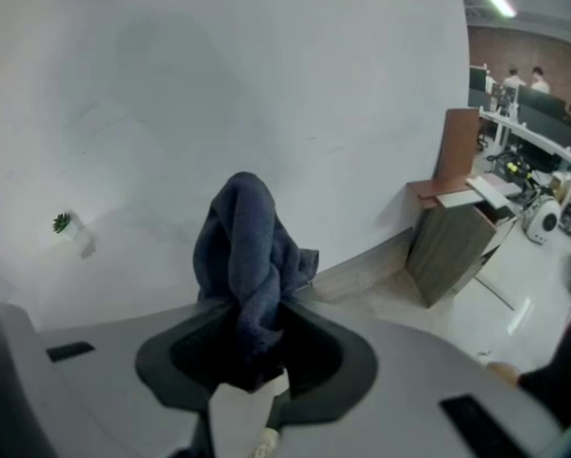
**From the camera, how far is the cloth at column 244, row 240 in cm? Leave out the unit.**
10.9

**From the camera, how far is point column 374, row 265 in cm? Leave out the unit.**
98.5

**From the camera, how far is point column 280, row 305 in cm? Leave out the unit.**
10.3

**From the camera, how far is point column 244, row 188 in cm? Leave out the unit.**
12.0

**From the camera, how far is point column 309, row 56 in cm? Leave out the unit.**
29.6

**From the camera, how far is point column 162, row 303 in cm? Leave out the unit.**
67.1

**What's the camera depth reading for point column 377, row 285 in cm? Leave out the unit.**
107.8

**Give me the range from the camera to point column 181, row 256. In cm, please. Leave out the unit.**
53.8

